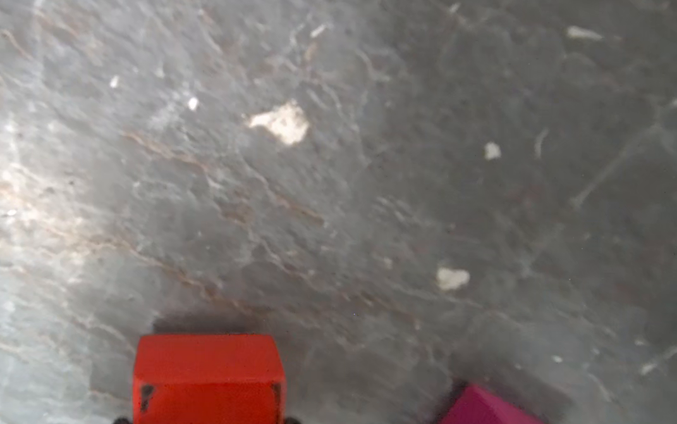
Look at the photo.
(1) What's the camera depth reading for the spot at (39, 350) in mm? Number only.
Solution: 84
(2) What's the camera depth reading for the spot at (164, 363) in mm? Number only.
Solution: 80
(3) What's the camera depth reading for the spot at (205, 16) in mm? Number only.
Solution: 76
